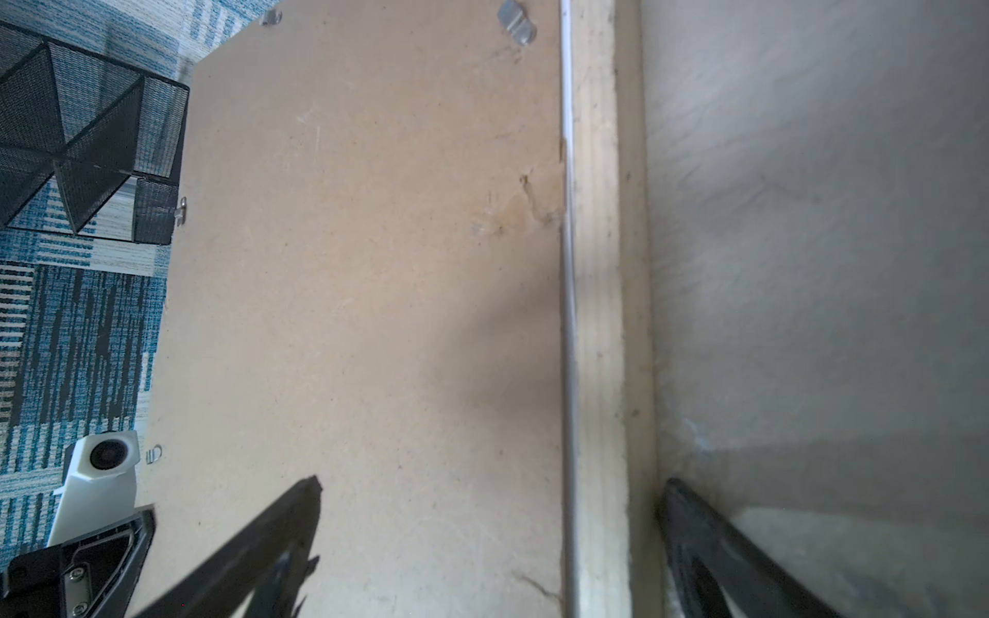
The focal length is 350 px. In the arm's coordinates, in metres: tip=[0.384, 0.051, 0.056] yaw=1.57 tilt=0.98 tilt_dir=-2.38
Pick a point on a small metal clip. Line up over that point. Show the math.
Small metal clip: at (523, 37)
Spot straight below the gripper: (526, 488)
Error right in the image ≈ 0.006 m
Error up in the image ≈ 0.145 m
Image right, in the arm's axes = (cos(yaw), sin(yaw)) = (cos(1.57), sin(1.57)) = (0.001, 1.000)
Image up, in the arm's axes = (-sin(yaw), cos(yaw)) = (-1.000, 0.001)
Move = error right * image right + error up * image up = 0.006 * (0.001, 1.000) + 0.145 * (-1.000, 0.001) = (-0.145, 0.006) m
Goal = tip + move = (0.384, 0.051) + (-0.145, 0.006) = (0.239, 0.057) m
Length of the move = sqrt((-0.145)^2 + 0.006^2) = 0.145 m
Lined up already (within 0.02 m)? 0.145 >= 0.02, so no
